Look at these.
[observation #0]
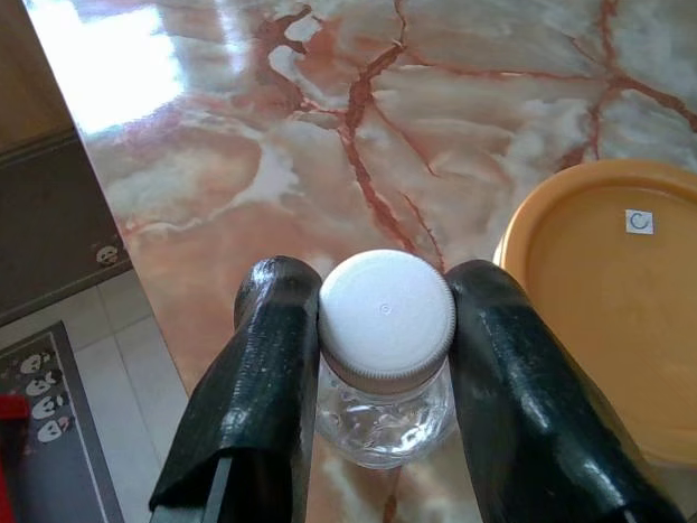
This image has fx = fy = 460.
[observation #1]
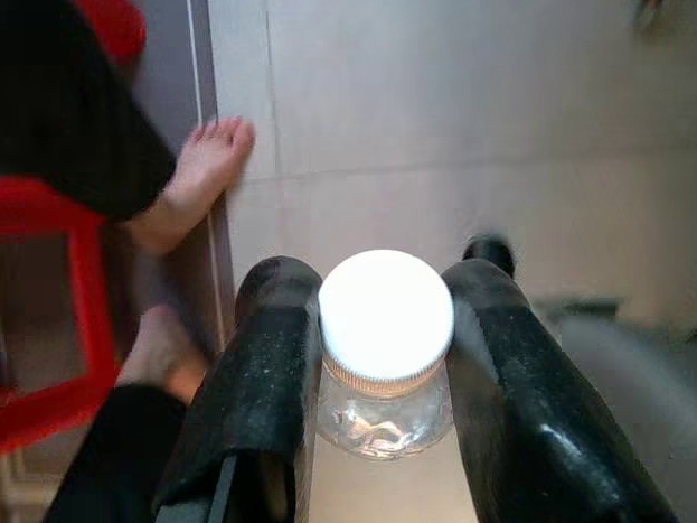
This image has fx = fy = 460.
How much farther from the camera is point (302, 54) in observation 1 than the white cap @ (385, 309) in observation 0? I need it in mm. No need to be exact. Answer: 541
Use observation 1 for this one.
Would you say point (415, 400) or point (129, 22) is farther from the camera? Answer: point (129, 22)
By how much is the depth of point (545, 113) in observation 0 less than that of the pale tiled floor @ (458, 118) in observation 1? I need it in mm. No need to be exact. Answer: 312
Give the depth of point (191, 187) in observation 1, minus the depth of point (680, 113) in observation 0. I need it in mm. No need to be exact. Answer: 322
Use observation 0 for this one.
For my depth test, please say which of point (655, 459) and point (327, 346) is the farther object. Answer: point (655, 459)
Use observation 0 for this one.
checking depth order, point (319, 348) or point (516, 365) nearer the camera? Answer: point (516, 365)
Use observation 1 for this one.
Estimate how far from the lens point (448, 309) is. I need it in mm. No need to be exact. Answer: 85
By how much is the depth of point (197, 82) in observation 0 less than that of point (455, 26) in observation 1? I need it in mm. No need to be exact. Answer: 294
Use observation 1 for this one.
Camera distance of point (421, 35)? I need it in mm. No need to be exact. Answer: 600
